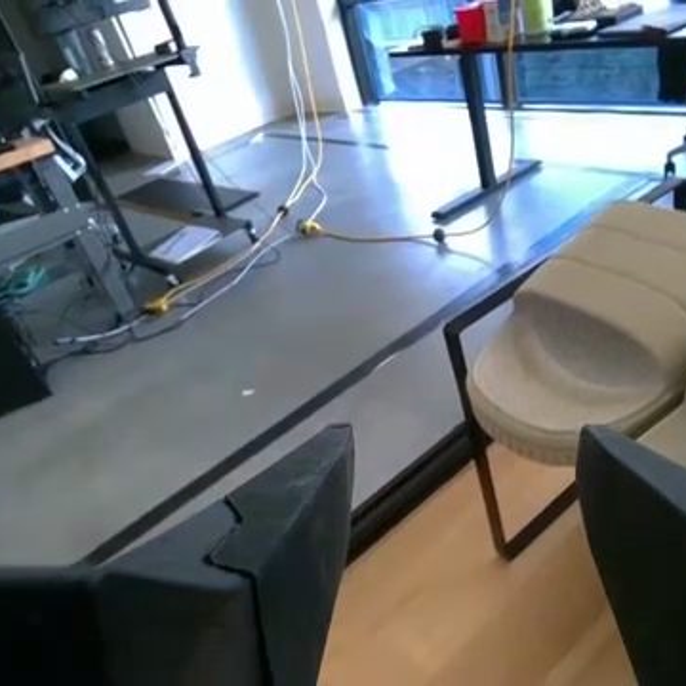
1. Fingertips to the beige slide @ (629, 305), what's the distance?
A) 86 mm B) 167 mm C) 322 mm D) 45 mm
B)
